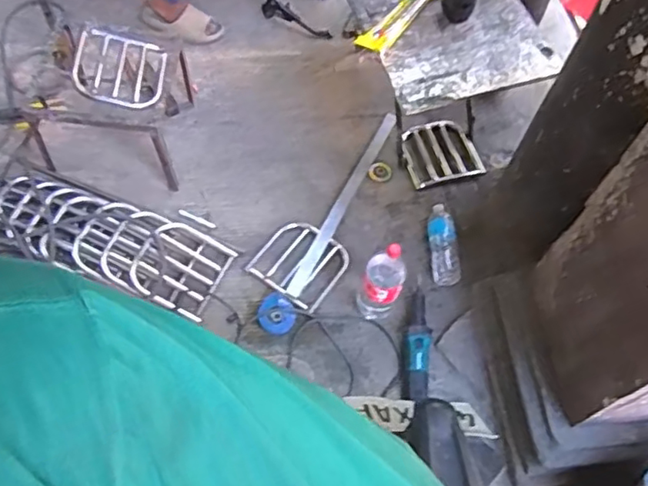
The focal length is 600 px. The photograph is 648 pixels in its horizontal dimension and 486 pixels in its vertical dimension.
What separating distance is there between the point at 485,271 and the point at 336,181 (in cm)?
55.1

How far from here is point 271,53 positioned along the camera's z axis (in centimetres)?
221.9

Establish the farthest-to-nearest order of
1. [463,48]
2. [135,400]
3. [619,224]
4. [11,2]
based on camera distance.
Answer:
[11,2]
[463,48]
[619,224]
[135,400]

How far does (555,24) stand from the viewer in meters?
2.190

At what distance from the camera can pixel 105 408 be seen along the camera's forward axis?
0.224 m

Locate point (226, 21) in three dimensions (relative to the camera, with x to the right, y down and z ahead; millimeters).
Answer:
(-377, -860, 2319)

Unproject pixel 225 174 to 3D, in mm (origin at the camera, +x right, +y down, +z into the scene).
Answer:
(-318, -222, 1926)

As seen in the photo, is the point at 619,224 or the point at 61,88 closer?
the point at 619,224

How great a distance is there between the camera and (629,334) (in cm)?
117.5

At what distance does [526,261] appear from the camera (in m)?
1.645

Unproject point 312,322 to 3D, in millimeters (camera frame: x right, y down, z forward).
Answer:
(-31, 225, 1688)

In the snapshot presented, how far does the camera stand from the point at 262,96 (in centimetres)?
210.4

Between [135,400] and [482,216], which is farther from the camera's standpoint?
[482,216]

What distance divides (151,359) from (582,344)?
4.198ft

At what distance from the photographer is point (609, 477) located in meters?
1.467

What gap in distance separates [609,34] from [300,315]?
1.021 m

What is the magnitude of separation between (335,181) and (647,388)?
3.605 feet

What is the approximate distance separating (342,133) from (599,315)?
108.0 cm

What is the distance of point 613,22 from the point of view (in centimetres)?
112.6

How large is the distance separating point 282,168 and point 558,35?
1.134m

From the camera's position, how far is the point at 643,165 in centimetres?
109.3

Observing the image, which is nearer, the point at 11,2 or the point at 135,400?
the point at 135,400

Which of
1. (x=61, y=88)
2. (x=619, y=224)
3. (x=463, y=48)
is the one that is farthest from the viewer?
(x=61, y=88)
